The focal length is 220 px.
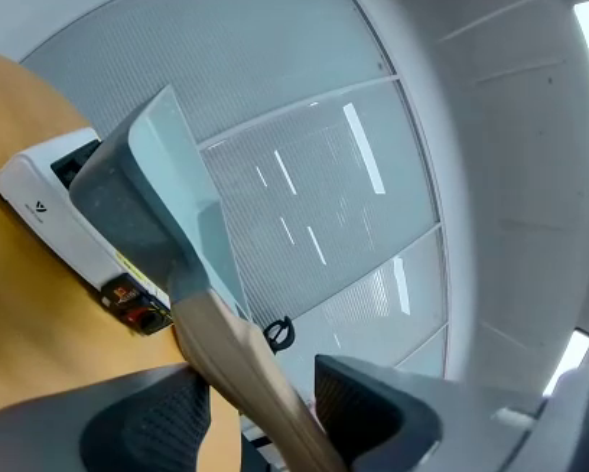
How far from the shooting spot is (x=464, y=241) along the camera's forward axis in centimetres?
179.5

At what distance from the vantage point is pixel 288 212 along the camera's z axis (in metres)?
1.155

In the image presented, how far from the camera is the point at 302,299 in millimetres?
1263

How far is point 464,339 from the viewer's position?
7.136 feet

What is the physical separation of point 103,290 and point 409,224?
1.659m

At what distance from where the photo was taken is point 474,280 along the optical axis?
1.985 metres

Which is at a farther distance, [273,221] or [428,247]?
[428,247]

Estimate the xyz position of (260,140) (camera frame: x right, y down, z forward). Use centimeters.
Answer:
(-16.4, -48.4, 105.4)

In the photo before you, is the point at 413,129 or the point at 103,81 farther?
the point at 413,129

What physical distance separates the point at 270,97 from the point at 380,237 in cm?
105.4

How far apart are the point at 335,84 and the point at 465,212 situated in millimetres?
1565

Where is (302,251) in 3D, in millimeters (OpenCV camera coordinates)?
(45, 88, 1215)

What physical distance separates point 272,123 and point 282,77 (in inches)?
10.96

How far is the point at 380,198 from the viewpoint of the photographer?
4.445 feet

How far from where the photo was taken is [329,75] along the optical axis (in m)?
1.134

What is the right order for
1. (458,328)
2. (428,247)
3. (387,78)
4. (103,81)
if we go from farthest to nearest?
(458,328) → (428,247) → (387,78) → (103,81)

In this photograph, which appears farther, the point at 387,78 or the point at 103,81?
the point at 387,78

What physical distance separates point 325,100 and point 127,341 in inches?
53.34

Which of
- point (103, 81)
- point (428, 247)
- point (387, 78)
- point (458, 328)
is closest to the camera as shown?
point (103, 81)

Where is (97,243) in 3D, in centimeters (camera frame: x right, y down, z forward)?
(-24.2, 0.4, 20.9)

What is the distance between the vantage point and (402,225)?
145.5 cm

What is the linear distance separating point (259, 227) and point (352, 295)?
767 mm

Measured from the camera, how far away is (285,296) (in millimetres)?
1220
